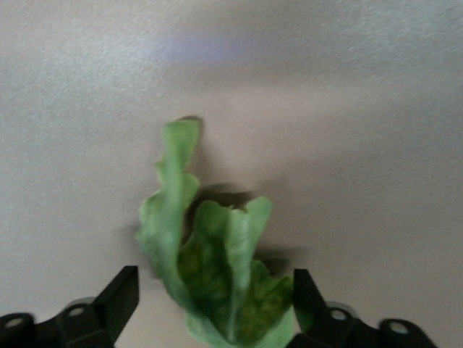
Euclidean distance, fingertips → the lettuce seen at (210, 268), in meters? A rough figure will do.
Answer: 0.05 meters.
